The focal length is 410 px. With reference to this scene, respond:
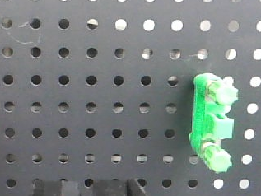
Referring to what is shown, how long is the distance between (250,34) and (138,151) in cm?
9.5

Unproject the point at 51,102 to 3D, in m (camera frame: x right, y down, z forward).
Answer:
(-0.047, 0.003, 0.238)

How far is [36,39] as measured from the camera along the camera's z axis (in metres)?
0.231

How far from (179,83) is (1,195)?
0.420 ft

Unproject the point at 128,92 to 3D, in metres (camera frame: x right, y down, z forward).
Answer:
(-0.001, -0.003, 0.244)

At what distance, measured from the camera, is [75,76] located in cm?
23.7

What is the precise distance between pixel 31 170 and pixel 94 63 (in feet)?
0.249

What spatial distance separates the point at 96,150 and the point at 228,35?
0.337ft

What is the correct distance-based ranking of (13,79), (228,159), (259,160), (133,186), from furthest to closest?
(259,160) > (13,79) > (228,159) > (133,186)

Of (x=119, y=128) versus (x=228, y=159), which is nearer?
(x=228, y=159)

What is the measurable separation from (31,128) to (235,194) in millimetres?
132

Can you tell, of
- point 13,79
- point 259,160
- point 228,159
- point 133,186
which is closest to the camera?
point 133,186

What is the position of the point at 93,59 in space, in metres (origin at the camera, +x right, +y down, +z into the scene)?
(-0.022, -0.022, 0.237)

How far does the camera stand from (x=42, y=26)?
22.9 cm

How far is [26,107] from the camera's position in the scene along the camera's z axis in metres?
0.237

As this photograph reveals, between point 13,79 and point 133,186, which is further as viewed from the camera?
point 13,79

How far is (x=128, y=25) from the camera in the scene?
9.30 inches

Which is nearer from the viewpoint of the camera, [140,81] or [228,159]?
[228,159]

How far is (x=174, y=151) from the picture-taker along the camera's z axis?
9.98 inches

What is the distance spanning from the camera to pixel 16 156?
0.790 feet

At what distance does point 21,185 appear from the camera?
24.4cm

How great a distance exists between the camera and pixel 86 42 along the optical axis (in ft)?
0.770

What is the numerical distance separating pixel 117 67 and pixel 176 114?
0.046 metres
